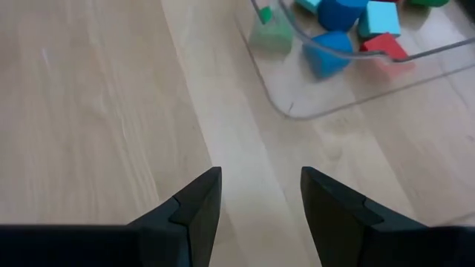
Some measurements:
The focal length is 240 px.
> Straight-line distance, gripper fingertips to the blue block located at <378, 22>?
From the fingertips, the distance to the blue block located at <378, 22> comes to 201 millimetres.
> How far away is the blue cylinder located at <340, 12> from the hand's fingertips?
Measured from the fingertips, the blue cylinder located at <340, 12> is 187 millimetres away.
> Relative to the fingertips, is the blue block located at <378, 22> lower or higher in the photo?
In the photo, the blue block located at <378, 22> appears higher than the fingertips.
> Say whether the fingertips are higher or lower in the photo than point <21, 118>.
The fingertips are lower in the photo.
